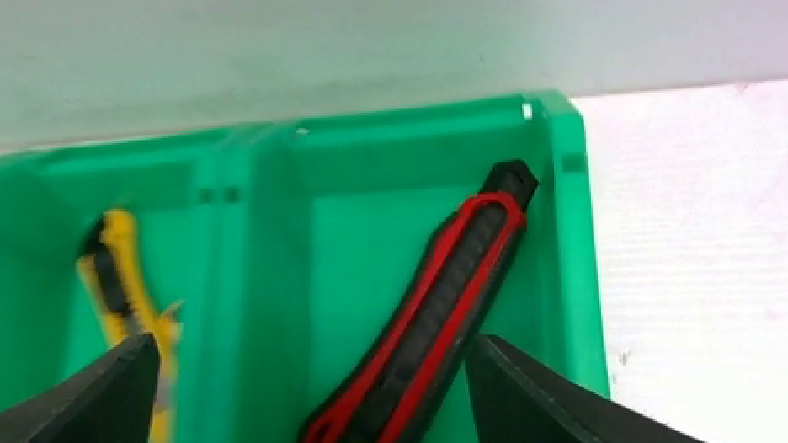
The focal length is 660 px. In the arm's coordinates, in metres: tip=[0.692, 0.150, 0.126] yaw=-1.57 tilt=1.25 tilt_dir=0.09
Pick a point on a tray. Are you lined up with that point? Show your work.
Tray: pixel (583, 280)
Where the gripper would land if lowered vertically: (394, 419)
Offset right in the image ≈ 0.067 m
Offset up in the image ≈ 0.031 m
Image right, in the arm's axes = (cos(yaw), sin(yaw)) = (cos(-1.57), sin(-1.57)) = (0.001, -1.000)
Image up, in the arm's axes = (-sin(yaw), cos(yaw)) = (1.000, 0.001)
Move = offset right × image right + offset up × image up = 0.067 × (0.001, -1.000) + 0.031 × (1.000, 0.001) = (0.031, -0.067) m
Target = tip + move = (0.692, 0.150) + (0.031, -0.067) = (0.723, 0.083) m
Distance to move = √(0.031² + (-0.067)²) = 0.074 m
Lined up (within 0.02 m)? 0.074 ≥ 0.02, so no
